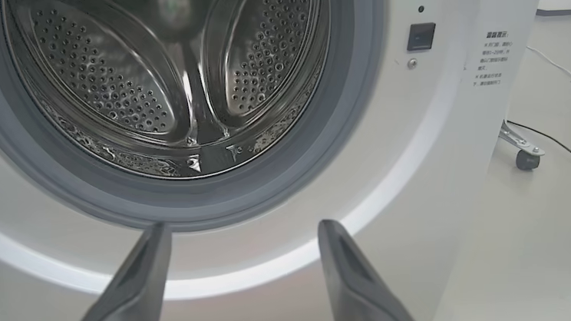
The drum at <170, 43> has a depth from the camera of twenty-four inches.
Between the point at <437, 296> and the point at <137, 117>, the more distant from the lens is the point at <137, 117>.
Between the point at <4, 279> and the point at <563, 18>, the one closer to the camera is the point at <4, 279>.
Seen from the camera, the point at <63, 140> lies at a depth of twelve inches.
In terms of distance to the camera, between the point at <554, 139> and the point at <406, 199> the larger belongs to the point at <554, 139>.
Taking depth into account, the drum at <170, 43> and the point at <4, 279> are seventeen inches apart.
